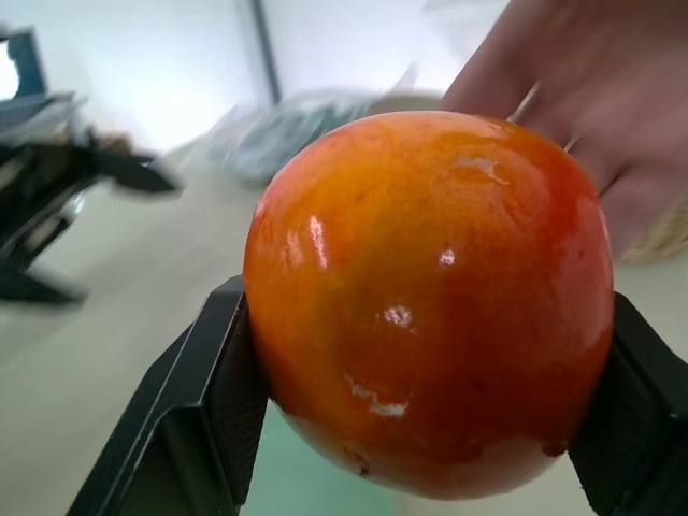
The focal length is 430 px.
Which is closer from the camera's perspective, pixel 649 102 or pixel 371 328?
pixel 371 328

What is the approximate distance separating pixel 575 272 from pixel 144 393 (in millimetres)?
64

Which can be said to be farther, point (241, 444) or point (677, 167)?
point (677, 167)

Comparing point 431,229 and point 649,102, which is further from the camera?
point 649,102

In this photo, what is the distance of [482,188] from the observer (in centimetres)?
6.1

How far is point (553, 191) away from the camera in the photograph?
6.3 cm

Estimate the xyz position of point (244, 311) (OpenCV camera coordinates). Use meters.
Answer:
(-0.016, 0.009, 0.073)

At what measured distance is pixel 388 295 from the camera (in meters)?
0.059

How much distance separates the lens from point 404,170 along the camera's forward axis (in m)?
0.063

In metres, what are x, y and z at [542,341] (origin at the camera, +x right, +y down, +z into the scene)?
(0.029, 0.012, 0.059)

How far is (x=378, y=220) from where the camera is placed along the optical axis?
61mm

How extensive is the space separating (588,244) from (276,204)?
48 millimetres

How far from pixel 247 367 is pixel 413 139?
4.6cm

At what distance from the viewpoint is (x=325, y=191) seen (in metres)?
0.065

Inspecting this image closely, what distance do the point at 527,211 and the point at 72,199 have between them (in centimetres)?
24.7

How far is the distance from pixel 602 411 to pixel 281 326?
54 millimetres

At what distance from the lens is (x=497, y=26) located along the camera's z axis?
0.453ft

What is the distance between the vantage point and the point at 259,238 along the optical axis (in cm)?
7.2

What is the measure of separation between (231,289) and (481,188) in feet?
0.152

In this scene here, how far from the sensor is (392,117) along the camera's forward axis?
75 mm

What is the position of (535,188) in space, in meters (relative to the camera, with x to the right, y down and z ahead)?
(0.029, -0.010, 0.062)
